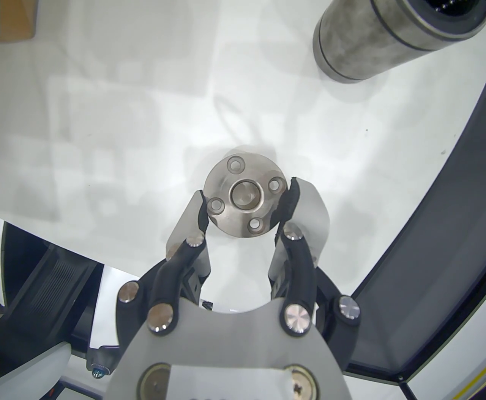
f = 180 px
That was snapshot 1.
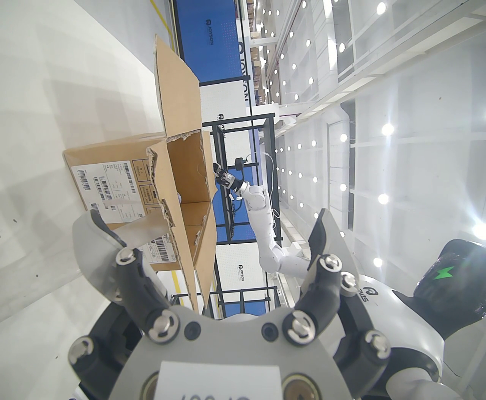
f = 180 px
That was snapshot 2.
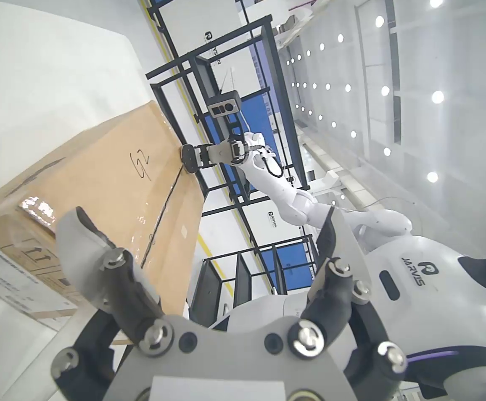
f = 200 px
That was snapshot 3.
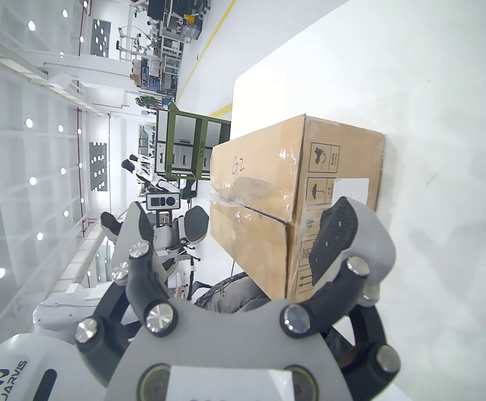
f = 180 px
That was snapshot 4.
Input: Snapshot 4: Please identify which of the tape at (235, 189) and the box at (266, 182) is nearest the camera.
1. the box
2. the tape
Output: 1
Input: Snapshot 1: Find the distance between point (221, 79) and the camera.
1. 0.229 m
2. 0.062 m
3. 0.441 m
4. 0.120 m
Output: 4
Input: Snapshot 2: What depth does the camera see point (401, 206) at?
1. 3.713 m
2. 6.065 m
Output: 1
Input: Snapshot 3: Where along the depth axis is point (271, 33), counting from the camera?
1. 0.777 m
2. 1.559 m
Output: 1
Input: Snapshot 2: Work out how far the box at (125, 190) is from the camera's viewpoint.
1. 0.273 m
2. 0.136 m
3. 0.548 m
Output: 1
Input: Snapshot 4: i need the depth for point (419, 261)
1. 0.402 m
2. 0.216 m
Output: 2
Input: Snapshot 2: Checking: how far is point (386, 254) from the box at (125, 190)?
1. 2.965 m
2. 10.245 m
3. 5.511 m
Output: 3
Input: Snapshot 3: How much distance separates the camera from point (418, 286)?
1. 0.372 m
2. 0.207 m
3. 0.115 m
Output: 1
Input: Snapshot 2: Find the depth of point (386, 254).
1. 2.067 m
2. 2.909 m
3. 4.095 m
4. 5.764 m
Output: 3
